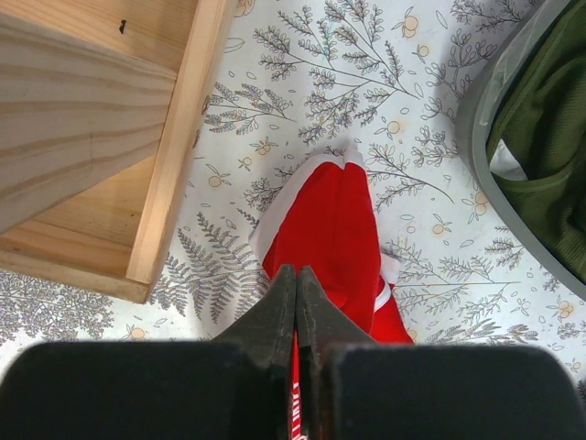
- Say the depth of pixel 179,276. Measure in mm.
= 307
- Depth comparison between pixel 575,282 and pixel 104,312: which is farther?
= pixel 104,312
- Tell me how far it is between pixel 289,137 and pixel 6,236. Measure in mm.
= 191
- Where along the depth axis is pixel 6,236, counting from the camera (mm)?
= 245
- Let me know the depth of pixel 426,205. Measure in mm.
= 309
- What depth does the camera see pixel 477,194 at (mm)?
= 310
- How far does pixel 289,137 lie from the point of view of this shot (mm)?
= 284
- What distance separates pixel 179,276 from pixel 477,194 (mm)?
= 241
